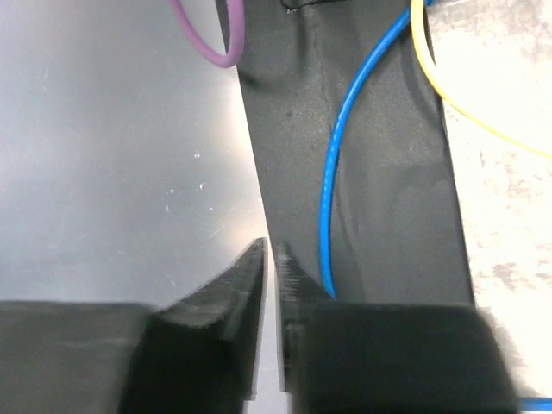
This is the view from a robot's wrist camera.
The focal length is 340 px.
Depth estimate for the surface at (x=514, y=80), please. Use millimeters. It's about 188 millimeters away.
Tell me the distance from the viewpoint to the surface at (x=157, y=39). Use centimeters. The depth is 24.5 centimeters.
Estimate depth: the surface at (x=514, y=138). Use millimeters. It's about 188 millimeters away.
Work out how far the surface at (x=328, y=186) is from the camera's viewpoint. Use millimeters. Approximately 216 millimeters.
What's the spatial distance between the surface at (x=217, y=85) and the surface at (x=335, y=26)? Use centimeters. They're about 8.6 centimeters apart.
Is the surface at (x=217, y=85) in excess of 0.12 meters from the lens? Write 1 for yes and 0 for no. 1
